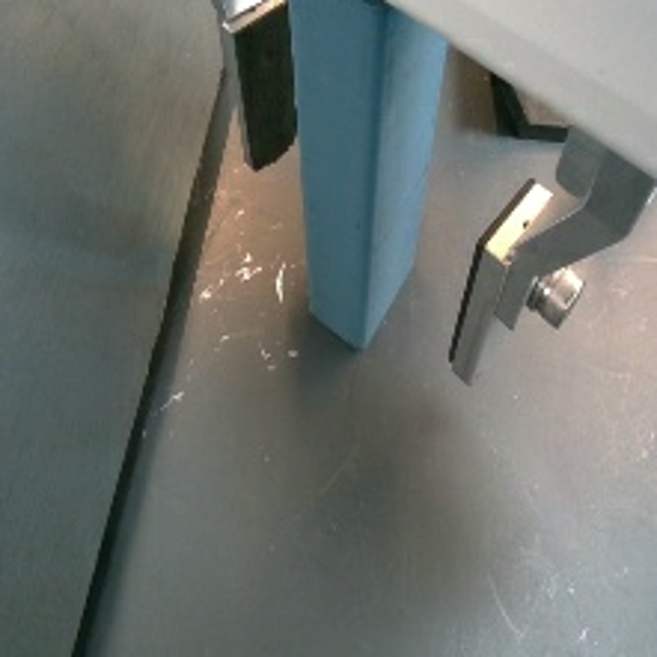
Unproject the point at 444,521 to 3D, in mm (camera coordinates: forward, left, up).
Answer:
(149, -38, -47)

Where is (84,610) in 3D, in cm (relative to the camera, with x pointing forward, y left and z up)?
(14.1, 7.4, -6.4)

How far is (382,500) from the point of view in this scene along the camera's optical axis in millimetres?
152

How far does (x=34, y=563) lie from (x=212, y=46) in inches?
7.24

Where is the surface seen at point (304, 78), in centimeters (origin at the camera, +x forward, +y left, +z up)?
(11.2, 0.6, 4.5)

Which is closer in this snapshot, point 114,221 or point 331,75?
point 331,75

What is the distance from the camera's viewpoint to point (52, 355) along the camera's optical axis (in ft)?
0.467

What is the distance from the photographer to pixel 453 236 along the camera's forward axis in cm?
19.7

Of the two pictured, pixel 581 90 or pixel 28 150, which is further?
pixel 28 150

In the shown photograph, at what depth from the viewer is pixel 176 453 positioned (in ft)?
0.528

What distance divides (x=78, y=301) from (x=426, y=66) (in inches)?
4.73

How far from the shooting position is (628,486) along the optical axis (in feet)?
0.498

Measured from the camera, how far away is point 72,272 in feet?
0.502

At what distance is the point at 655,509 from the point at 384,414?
0.091m

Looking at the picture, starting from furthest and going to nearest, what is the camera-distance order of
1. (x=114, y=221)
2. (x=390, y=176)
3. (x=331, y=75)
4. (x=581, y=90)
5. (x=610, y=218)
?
(x=114, y=221) > (x=390, y=176) > (x=331, y=75) > (x=610, y=218) > (x=581, y=90)

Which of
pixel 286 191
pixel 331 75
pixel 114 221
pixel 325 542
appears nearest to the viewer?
pixel 331 75

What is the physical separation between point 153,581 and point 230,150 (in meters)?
0.145

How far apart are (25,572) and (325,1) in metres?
0.132

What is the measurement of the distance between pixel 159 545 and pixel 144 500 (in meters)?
0.013

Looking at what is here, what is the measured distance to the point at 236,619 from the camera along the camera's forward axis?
13.9 cm

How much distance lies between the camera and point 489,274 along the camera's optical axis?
116 mm

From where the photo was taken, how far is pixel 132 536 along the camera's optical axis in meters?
0.150
